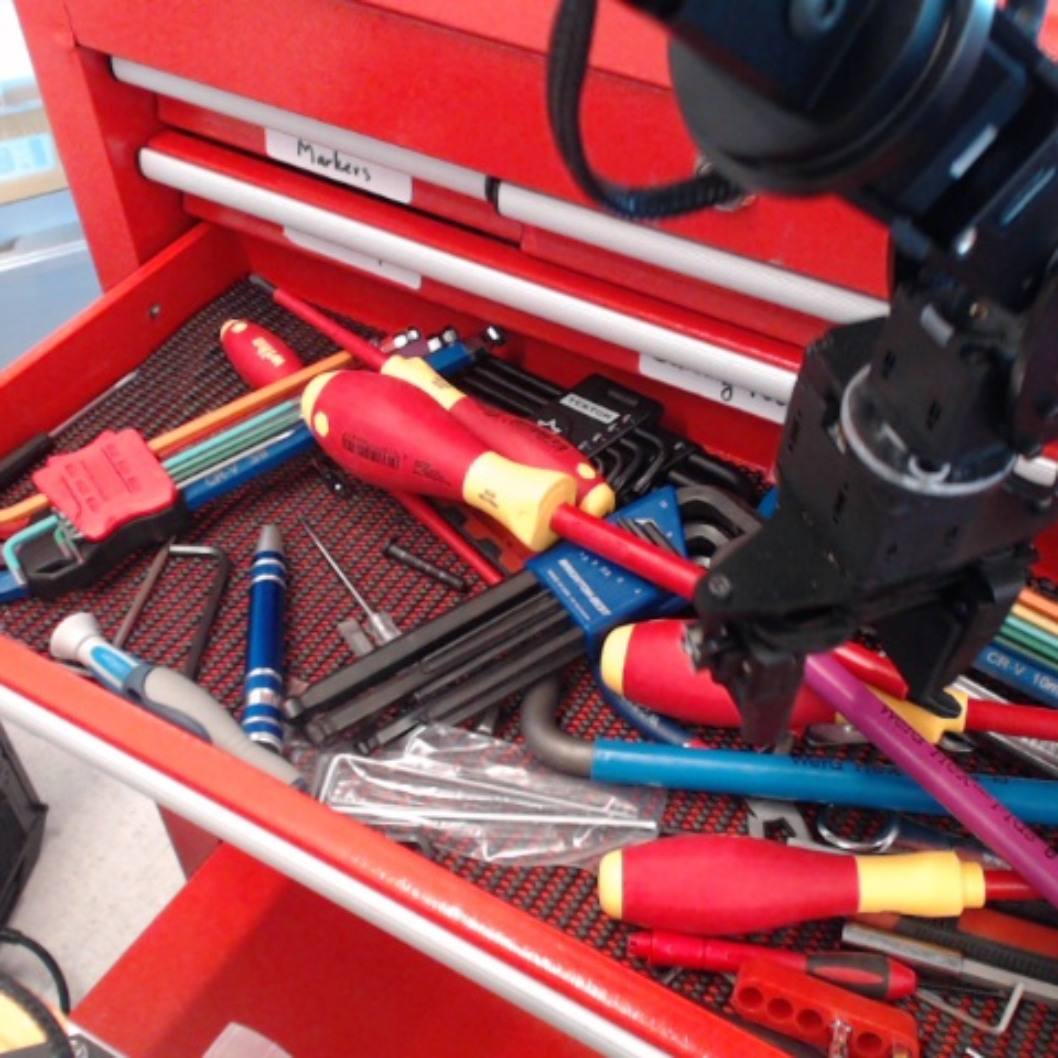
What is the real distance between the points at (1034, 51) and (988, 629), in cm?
18.8
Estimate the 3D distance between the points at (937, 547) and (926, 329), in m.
0.067
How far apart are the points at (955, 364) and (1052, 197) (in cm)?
5.2
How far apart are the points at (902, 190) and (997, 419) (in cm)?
8.3
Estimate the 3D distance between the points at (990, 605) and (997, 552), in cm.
1.4
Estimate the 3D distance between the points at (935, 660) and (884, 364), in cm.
12.1
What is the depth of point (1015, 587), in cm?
34.4
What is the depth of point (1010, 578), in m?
0.344
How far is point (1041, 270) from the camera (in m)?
0.232
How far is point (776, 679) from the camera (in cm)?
33.0
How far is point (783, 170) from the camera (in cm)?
18.4
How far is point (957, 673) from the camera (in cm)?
37.5
